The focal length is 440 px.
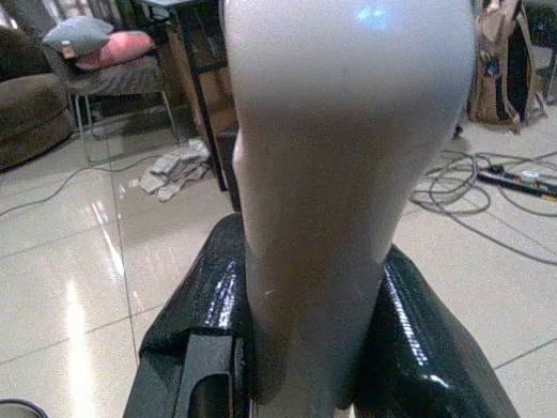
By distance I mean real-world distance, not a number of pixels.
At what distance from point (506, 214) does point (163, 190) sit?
3.645 feet

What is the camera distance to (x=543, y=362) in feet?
2.853

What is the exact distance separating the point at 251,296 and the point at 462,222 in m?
1.262

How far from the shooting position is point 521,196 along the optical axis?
1281mm

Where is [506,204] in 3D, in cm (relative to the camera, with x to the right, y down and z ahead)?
(64.2, -1.2, 125.7)

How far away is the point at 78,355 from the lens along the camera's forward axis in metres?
1.017

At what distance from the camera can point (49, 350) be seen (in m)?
1.042

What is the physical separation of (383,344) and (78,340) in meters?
1.153

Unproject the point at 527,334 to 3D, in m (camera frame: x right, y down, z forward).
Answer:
(0.512, 0.258, 0.921)

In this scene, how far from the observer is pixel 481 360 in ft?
0.211

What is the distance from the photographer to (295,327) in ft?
0.199

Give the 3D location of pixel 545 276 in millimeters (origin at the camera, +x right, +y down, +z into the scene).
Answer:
(616, 156, 1033)

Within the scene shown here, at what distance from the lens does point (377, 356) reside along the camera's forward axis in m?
0.067

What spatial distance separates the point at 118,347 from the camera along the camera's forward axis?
102.0cm

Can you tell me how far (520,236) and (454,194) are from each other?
236 millimetres

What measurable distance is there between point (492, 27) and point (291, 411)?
67.87 inches

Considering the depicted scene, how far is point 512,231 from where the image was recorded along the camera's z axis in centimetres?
116.6
